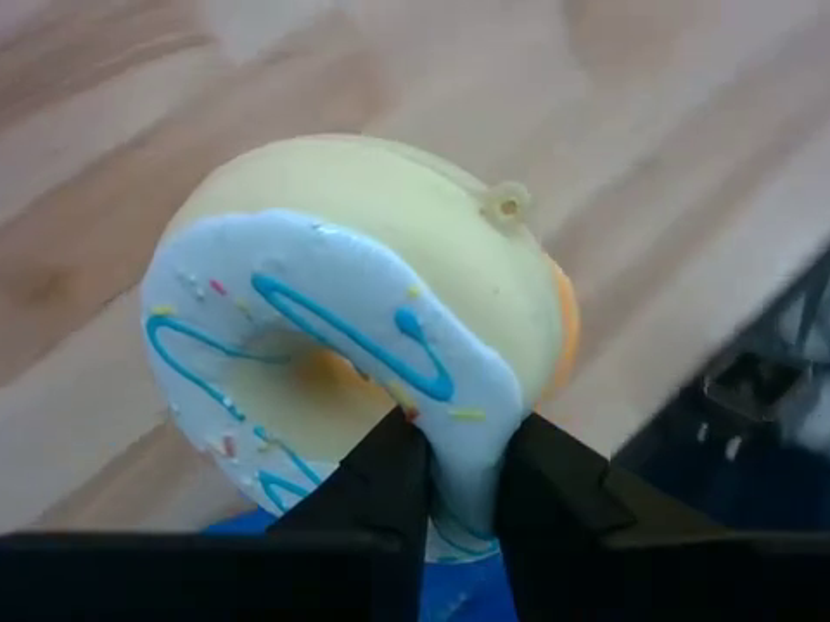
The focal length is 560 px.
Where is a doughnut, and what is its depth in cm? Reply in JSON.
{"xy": [358, 292], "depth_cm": 7.6}
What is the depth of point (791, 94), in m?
0.321
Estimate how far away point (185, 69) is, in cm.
19.1
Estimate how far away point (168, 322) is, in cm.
9.5
